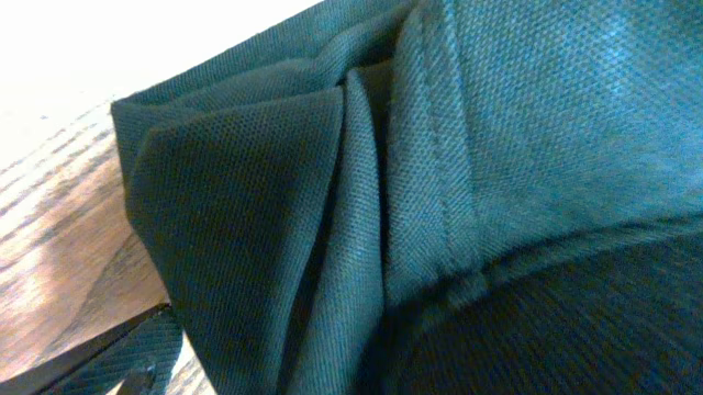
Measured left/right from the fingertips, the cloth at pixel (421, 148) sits 1.4 centimetres to the right.
